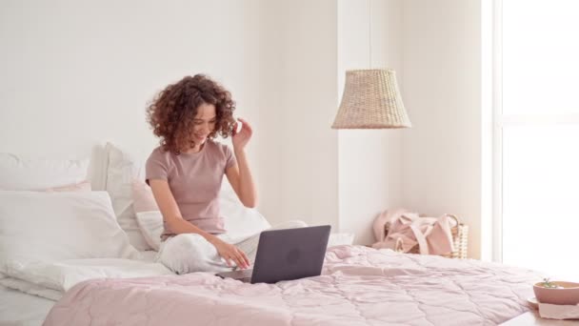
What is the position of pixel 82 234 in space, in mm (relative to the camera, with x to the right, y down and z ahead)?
(-768, 263, 2775)

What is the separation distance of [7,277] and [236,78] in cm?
184

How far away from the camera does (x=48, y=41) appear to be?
314cm

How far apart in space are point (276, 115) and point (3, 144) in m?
1.66

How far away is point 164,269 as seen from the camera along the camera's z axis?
251 cm

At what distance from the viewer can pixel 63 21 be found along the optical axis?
319cm

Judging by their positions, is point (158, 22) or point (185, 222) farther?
point (158, 22)

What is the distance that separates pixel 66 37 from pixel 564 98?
2.62 meters

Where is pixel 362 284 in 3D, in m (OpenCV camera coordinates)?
(0.22, 0.36, 2.23)

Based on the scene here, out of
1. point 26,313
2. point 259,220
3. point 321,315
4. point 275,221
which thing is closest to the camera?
point 321,315

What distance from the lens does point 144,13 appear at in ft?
11.5

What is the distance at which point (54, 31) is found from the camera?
3160 millimetres

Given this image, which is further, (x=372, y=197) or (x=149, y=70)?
(x=372, y=197)

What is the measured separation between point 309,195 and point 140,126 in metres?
1.13

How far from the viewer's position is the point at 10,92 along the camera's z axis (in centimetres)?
302

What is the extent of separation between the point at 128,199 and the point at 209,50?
987 millimetres

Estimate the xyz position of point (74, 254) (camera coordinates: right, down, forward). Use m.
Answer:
(-0.77, 0.33, 2.70)

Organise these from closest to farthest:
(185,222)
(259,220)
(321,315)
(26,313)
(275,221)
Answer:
(321,315), (26,313), (185,222), (259,220), (275,221)

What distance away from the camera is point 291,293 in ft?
6.91

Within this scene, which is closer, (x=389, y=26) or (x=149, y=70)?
(x=149, y=70)

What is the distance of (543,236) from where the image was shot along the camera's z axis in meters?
4.18

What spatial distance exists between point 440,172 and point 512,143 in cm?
44

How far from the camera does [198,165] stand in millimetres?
2910
